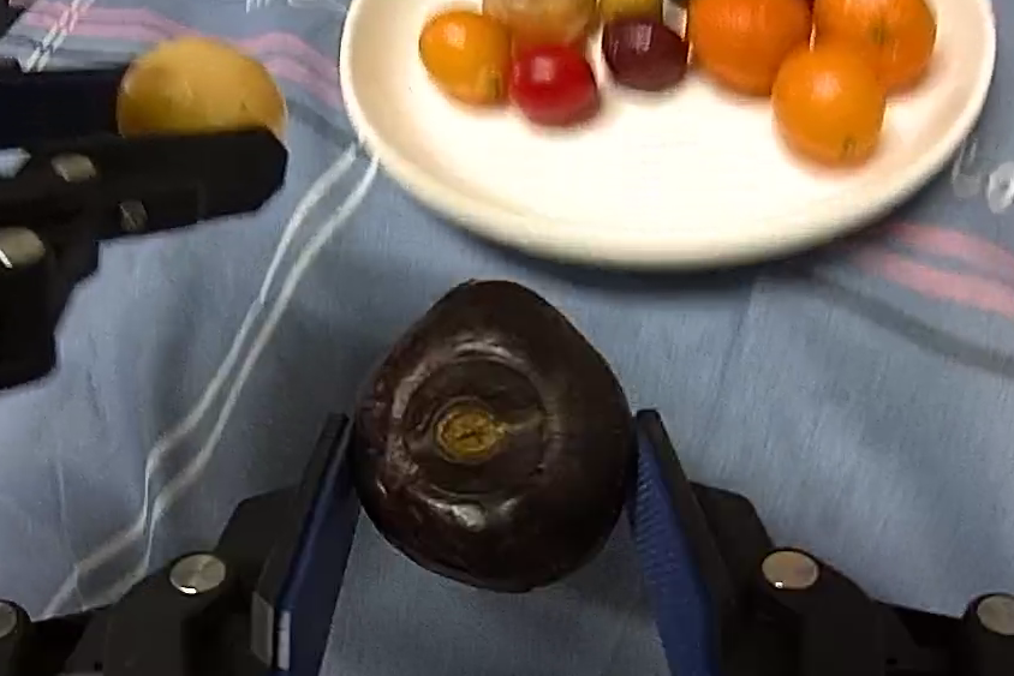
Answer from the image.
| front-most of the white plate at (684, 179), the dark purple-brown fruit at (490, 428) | the dark purple-brown fruit |
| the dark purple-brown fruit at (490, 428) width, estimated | 1.8in |
